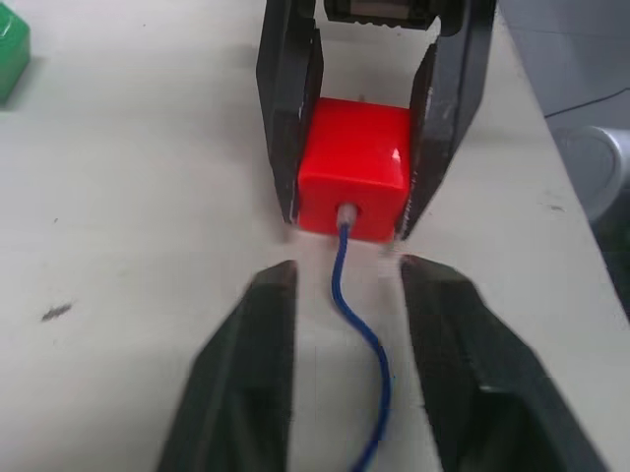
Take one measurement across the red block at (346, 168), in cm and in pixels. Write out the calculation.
True span ≈ 2.7 cm
Edges: (302, 162), (408, 177)
Span in the image = √((408 − 302)² + (177 − 162)²) = 107 px
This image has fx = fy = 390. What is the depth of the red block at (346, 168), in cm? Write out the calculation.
Distance from the camera = focal length × true span / span in the image = 390 × 2.7 / 107 = 9.8 cm
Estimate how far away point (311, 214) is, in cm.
11.0
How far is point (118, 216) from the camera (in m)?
0.120
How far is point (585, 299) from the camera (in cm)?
11.4
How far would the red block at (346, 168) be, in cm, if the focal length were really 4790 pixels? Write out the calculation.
Distance from the camera = focal length × true span / span in the image = 4790 × 2.7 / 107 = 120.9 cm
